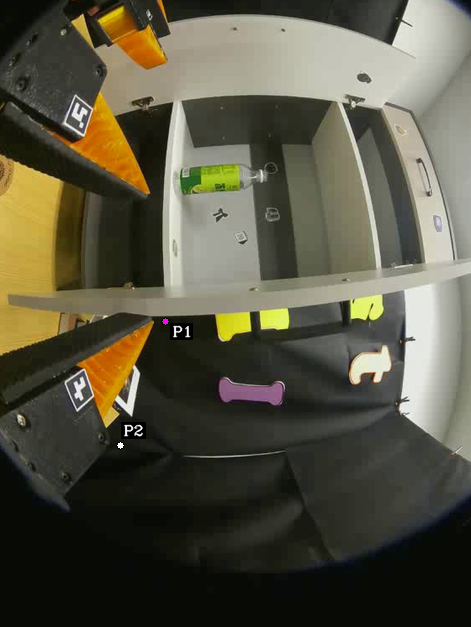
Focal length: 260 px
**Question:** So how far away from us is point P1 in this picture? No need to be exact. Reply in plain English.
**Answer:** The camera depth at point P1 is 944 mm.

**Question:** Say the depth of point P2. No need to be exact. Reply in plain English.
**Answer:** By my estimate, point P2 is 1052 mm from the camera.

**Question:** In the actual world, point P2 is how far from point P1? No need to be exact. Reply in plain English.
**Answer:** The Euclidean distance from point P2 to point P1 measures 816 mm.

